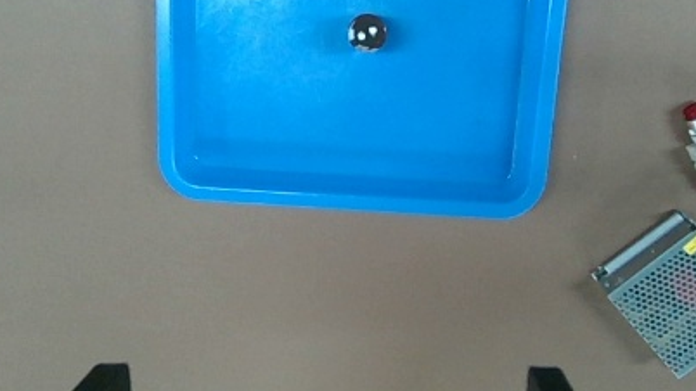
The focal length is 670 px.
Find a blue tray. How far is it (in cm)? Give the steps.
Location: (279, 113)
Edges: (158, 37), (558, 60)
Span in the image = sqrt((558 - 158)**2 + (60 - 37)**2) = 401 px
Actual span ~ 33.1 cm
Depth = focal length * actual span / span in the image = 670 * 33.1 / 401 = 55.3 cm
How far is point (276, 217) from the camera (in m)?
0.618
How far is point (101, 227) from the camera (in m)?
0.623
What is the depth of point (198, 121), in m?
0.598
